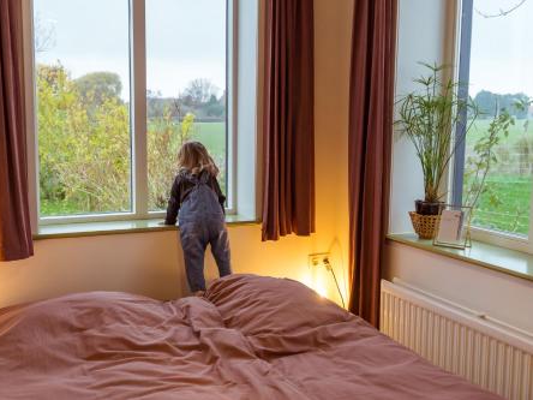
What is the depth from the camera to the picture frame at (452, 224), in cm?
260.9
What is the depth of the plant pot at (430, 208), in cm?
276.6
